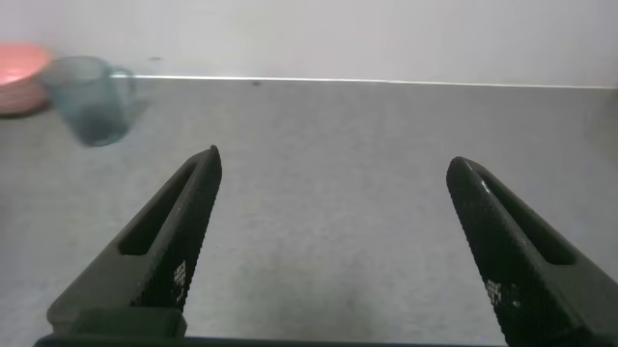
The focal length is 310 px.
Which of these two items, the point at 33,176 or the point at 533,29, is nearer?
the point at 33,176

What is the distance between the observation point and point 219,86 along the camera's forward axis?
2.090 ft

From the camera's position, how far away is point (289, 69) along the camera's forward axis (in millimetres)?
662

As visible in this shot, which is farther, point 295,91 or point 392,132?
point 295,91

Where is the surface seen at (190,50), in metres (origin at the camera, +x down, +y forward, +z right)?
(-0.245, 0.604, -0.225)

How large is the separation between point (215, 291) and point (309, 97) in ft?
1.394

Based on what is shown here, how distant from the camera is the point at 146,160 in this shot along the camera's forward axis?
18.64 inches

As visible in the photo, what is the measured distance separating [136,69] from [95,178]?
0.278m

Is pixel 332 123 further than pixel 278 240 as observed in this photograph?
Yes

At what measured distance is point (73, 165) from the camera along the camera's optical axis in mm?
452

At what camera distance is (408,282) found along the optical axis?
1.245 ft

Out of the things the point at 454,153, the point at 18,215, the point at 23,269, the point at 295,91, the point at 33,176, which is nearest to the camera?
the point at 23,269

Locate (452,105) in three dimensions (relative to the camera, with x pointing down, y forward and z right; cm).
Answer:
(-15.6, 68.1, 31.8)

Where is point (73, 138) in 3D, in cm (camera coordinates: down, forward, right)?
(-6.1, 48.9, -36.7)

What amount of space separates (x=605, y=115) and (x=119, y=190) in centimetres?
101.3

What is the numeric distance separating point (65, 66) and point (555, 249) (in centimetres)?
57.6

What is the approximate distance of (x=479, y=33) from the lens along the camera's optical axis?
66.6 centimetres

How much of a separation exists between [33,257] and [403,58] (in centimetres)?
70.8

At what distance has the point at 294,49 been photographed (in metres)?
0.632

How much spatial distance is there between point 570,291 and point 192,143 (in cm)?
51.2

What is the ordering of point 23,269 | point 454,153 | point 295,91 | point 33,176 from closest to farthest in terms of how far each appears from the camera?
point 23,269
point 33,176
point 454,153
point 295,91

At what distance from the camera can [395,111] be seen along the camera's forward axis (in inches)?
25.15

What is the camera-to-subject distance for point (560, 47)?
0.719m
